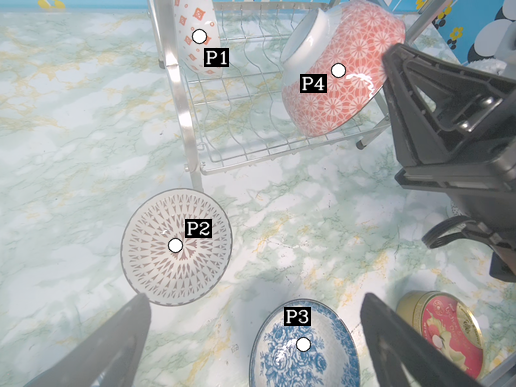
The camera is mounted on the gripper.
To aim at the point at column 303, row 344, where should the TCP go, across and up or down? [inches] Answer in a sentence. The lateral and vertical move bringing the gripper in line with the point at column 303, row 344 is 2.6 inches to the right and 8.0 inches down.
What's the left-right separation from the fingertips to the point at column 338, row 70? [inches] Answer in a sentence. The left-right offset of the point at column 338, row 70 with respect to the end effector is 2.5 inches to the right.
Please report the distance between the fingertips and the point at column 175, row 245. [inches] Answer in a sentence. The separation between the fingertips and the point at column 175, row 245 measures 8.1 inches.
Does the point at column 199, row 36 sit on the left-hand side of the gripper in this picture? yes
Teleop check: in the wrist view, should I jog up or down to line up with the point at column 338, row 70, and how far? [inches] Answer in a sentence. Viewed through the wrist-mounted camera, the point at column 338, row 70 is displaced vertically from the gripper's boresight by 3.3 inches up.
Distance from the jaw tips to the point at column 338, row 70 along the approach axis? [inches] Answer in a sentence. The forward distance from the fingertips along the gripper's axis to the point at column 338, row 70 is 4.6 inches.
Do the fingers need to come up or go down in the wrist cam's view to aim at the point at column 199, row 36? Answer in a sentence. To point straight at the point at column 199, row 36, the robot's hand shifts in its camera picture up.
